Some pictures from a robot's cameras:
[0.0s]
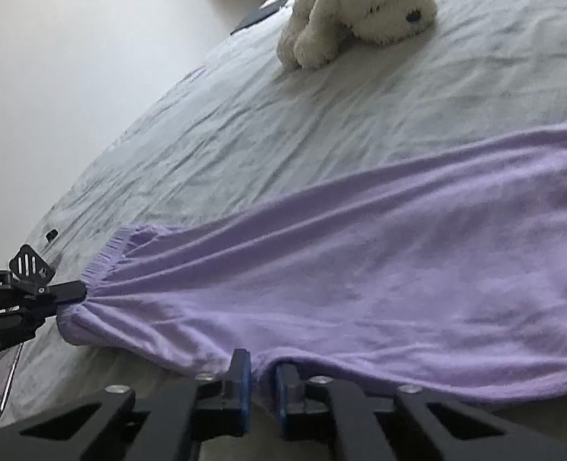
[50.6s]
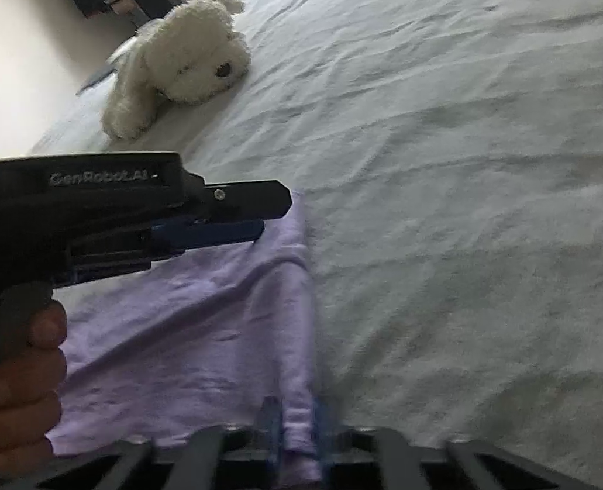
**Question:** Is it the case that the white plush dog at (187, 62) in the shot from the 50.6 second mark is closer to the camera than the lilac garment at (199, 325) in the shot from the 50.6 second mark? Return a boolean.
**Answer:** false

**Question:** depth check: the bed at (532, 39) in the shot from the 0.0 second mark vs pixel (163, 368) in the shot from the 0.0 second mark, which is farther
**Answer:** bed at (532, 39) in the shot from the 0.0 second mark

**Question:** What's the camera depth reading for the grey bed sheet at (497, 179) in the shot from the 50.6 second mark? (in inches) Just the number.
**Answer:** 8

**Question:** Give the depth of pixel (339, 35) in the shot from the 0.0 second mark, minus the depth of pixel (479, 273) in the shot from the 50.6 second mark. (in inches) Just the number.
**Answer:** 13

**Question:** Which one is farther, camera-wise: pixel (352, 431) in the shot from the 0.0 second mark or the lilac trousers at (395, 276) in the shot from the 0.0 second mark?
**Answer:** lilac trousers at (395, 276) in the shot from the 0.0 second mark

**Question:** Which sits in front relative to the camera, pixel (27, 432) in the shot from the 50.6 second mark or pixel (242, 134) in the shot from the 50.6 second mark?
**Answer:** pixel (27, 432) in the shot from the 50.6 second mark

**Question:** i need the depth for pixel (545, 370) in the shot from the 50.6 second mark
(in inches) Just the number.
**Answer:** 5

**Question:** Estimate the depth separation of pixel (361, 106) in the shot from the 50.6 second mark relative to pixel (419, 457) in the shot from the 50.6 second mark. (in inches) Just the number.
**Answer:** 9

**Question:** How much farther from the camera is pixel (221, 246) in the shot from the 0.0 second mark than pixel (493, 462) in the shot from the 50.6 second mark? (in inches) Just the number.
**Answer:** 9

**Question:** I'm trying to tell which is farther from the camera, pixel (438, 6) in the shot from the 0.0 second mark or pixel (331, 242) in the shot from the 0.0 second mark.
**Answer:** pixel (438, 6) in the shot from the 0.0 second mark

